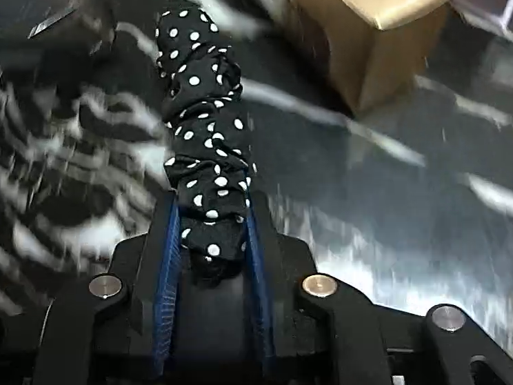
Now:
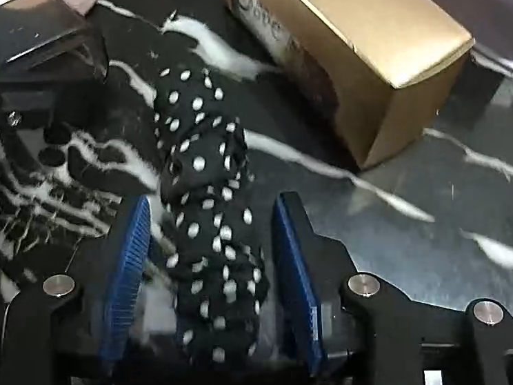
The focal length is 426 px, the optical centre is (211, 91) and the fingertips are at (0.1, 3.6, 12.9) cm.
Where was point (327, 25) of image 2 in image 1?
out of view
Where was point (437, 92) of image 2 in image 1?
[424, 42]
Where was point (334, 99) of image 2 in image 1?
[327, 49]
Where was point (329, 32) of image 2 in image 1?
out of view
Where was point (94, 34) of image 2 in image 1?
out of view
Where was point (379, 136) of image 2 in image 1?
[367, 78]
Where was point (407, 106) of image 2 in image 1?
[392, 49]
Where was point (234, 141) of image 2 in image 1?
[226, 62]
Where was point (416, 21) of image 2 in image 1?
out of view
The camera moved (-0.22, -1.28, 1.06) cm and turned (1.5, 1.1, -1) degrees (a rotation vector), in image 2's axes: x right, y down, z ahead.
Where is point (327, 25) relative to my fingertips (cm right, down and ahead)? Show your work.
In image 1: out of view, so can't triangulate
Depth ≈ 11.4 cm
Right of the camera = (x − centre x) × depth ÷ focal length = (327 − 211) × 11.4 ÷ 426 = 3.1 cm
Down from the camera = (y − centre y) × depth ÷ focal length = (25 − 91) × 11.4 ÷ 426 = -1.8 cm
From the fingertips = (right, down, depth) − fingertips = (3.1, -1.8, 11.4) − (0.1, 3.6, 12.9) = (3.0, -5.4, -1.5) cm
Between the fingers? no
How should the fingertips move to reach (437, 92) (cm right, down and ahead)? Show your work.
In image 1: (424, 42)
Lens distortion: too large to triangulate
Depth ≈ 11.4 cm
Right of the camera ≈ 6.7 cm
Down from the camera ≈ 0.0 cm
From the fingertips = (right, down, depth) − fingertips = (6.7, 0.0, 11.4) − (0.1, 3.6, 12.9) = (6.6, -3.6, -1.5) cm
Between the fingers? no
